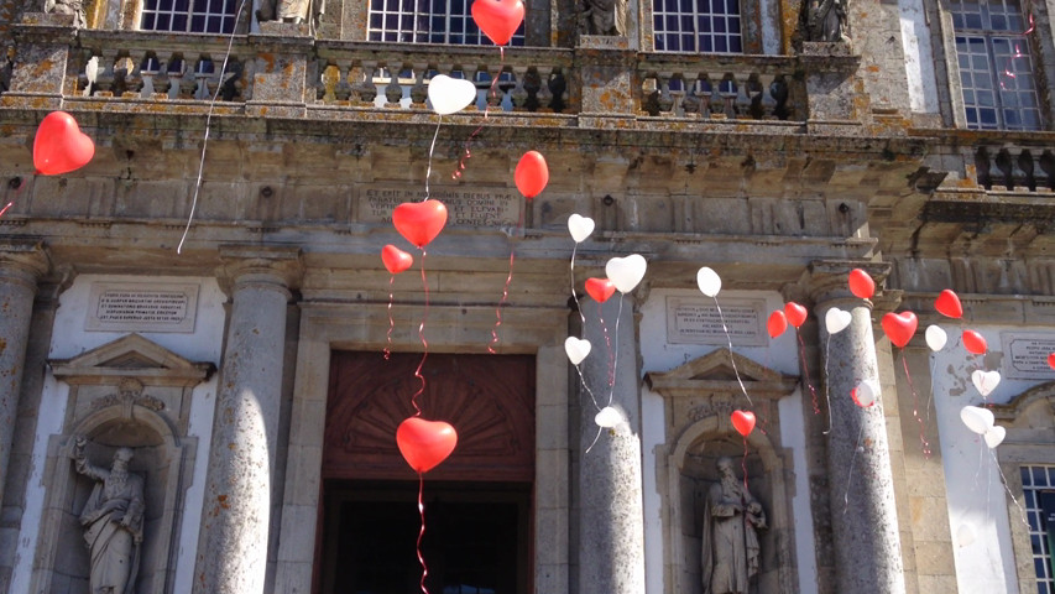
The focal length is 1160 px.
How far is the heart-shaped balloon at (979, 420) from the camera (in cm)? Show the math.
Opposite edges: (961, 419), (994, 419)
True span ≈ 29.3 cm
Apparent span = 994 - 961 = 33 px
Depth = focal length * true span / apparent span = 1160 * 29.3 / 33 = 1029.9 cm
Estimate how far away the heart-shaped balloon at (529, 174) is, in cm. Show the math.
Opposite edges: (531, 150), (531, 198)
True span ≈ 37.2 cm
Apparent span = 198 - 150 = 48 px
Depth = focal length * true span / apparent span = 1160 * 37.2 / 48 = 899.0 cm
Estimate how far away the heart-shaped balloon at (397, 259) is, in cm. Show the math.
Opposite edges: (381, 259), (413, 259)
True span ≈ 25.7 cm
Apparent span = 413 - 381 = 32 px
Depth = focal length * true span / apparent span = 1160 * 25.7 / 32 = 931.6 cm
